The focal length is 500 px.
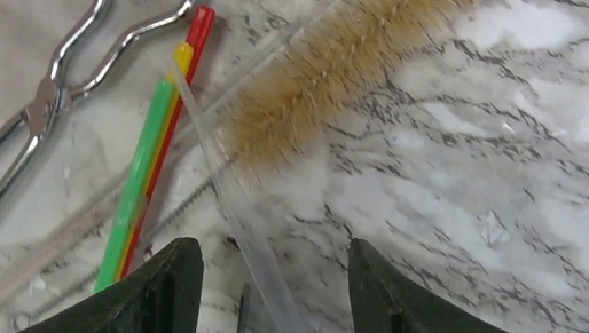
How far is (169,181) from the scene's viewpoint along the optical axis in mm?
166

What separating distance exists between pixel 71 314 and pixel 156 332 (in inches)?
0.66

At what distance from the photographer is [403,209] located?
0.159 metres

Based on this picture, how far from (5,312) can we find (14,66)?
0.090 m

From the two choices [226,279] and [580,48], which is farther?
[226,279]

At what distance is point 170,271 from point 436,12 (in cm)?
10.6

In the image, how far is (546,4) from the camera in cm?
14.6

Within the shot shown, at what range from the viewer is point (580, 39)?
146mm

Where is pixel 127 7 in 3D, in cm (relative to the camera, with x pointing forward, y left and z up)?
(16.0, 5.3, 5.1)

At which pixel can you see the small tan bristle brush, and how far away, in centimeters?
(352,36), 15.3 centimeters

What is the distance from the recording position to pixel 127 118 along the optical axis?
165 millimetres

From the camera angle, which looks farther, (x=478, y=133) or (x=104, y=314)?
(x=478, y=133)

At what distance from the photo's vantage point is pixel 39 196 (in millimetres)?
173

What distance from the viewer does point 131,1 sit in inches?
6.28

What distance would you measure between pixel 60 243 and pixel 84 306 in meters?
0.093

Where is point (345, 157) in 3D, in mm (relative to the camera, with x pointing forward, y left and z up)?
(159, -16, 3)

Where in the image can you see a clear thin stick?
[253, 242]

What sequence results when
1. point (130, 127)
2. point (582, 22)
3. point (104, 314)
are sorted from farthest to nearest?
point (130, 127) → point (582, 22) → point (104, 314)

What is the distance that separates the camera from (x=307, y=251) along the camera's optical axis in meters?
0.165
